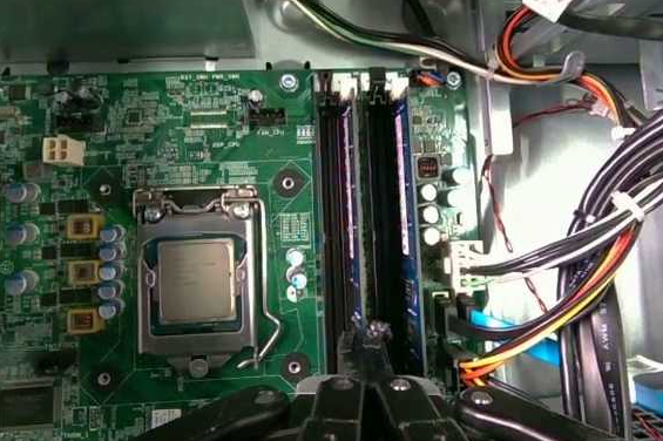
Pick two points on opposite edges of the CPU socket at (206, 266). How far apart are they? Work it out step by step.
Real size ≈ 7.2 cm
Endpoints: (203, 187), (210, 368)
Size in pixels = sqrt((210 - 203)^2 + (368 - 187)^2) = 181 px
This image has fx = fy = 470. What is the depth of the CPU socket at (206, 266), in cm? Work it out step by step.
Depth = focal length * real size / size in pixels = 470 * 7.2 / 181 = 18.7 cm
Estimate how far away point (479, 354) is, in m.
0.17
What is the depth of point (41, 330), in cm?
18.3
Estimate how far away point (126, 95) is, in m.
0.20
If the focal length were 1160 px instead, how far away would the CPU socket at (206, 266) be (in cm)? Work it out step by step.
Depth = focal length * real size / size in pixels = 1160 * 7.2 / 181 = 46.1 cm
